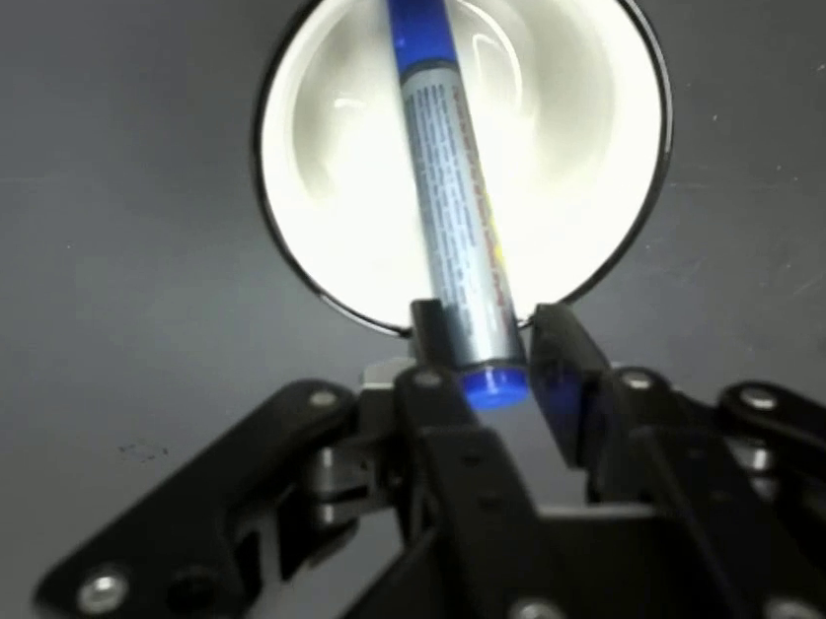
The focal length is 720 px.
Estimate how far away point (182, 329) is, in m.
0.281
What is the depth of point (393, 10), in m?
0.204
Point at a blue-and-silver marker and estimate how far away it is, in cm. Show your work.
Location: (454, 175)
Edge pixels: (418, 199), (483, 184)
Apparent span = sqrt((483 - 418)**2 + (199 - 184)**2) = 67 px
Real span ~ 1.7 cm
Depth = focal length * real span / apparent span = 720 * 1.7 / 67 = 18.3 cm
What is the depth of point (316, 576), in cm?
33.0
